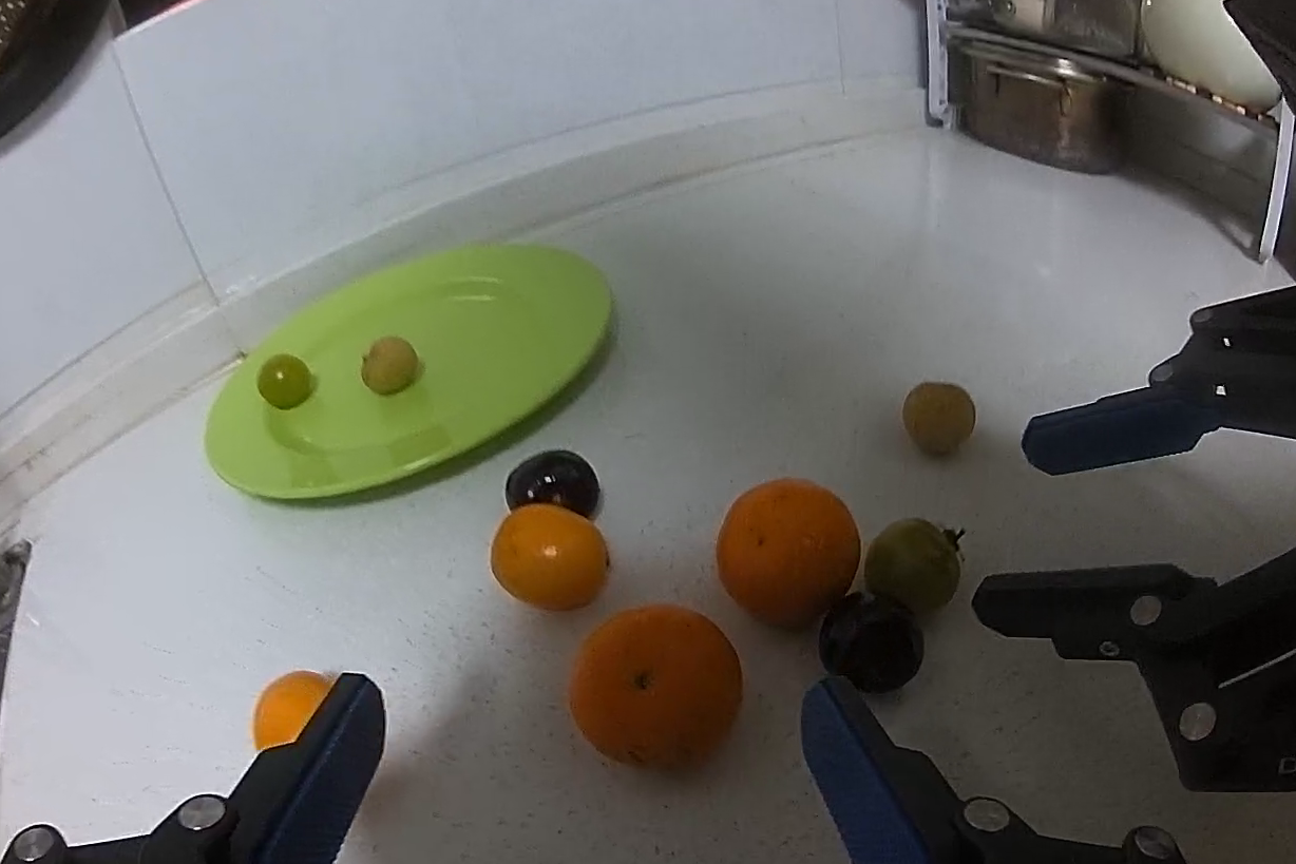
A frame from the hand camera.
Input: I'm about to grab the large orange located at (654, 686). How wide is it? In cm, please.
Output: 4.1 centimeters
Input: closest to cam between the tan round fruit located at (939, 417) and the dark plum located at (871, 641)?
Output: the dark plum
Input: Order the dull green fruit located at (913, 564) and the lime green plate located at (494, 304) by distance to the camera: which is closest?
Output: the dull green fruit
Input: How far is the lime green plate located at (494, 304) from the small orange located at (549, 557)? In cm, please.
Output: 20.8 centimeters
